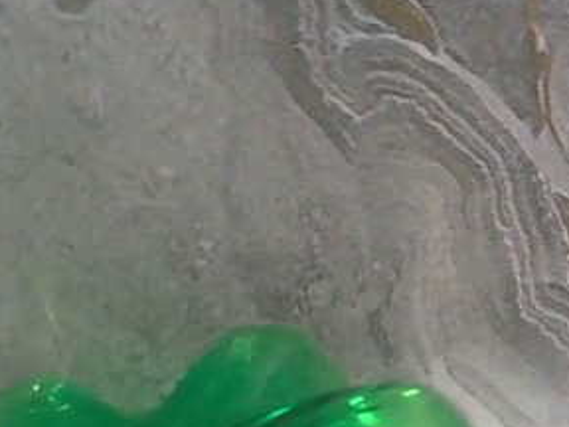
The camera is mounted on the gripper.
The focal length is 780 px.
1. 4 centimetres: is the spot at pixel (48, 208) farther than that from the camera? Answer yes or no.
Yes.
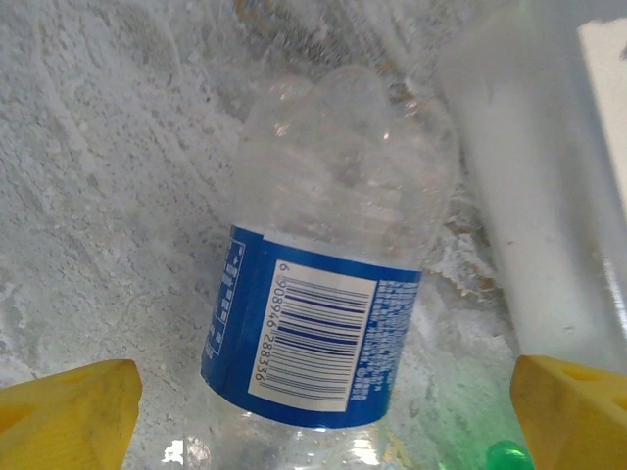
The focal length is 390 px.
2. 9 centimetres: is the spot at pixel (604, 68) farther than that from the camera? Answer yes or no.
Yes.
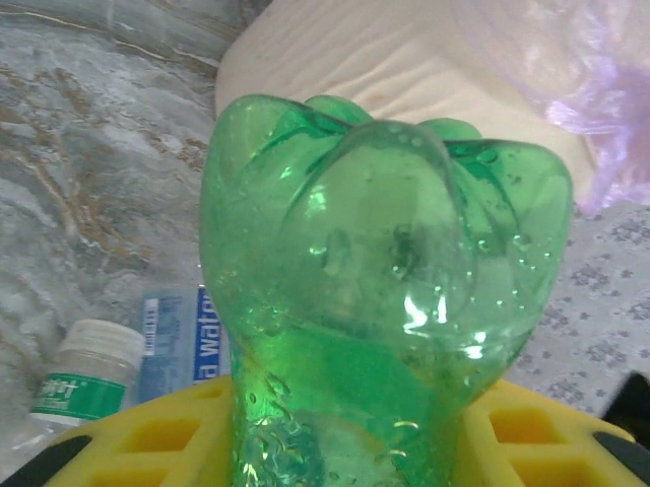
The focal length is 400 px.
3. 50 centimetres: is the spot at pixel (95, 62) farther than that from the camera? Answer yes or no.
No.
